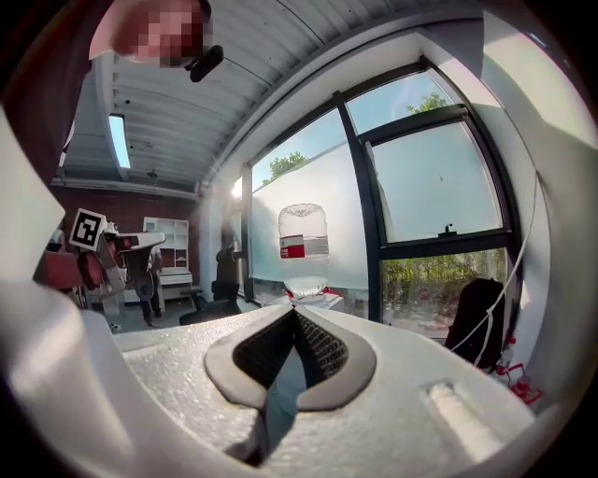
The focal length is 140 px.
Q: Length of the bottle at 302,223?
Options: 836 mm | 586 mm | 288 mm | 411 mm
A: 411 mm
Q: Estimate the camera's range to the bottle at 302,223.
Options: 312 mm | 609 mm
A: 609 mm
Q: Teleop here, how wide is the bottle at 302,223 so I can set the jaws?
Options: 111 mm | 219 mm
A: 219 mm
